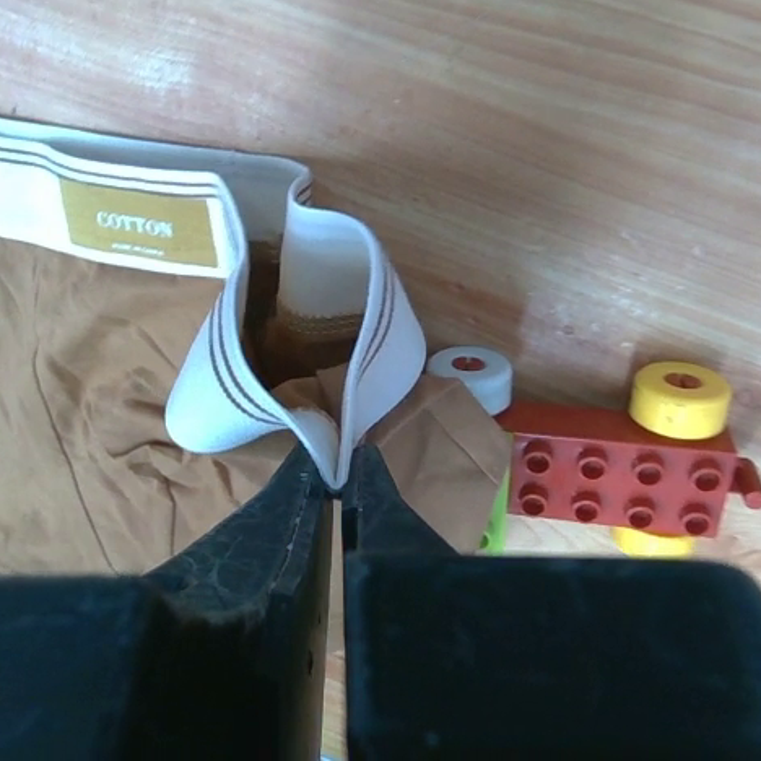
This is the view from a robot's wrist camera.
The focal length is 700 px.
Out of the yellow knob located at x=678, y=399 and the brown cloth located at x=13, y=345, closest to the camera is the yellow knob.
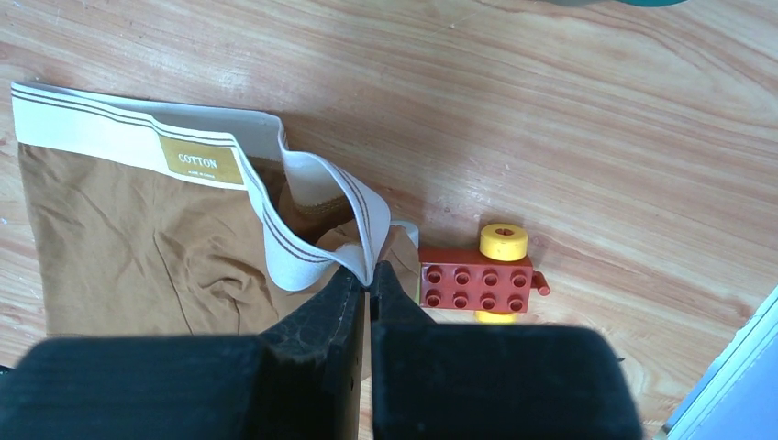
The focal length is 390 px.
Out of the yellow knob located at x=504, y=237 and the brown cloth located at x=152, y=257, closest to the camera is the yellow knob.
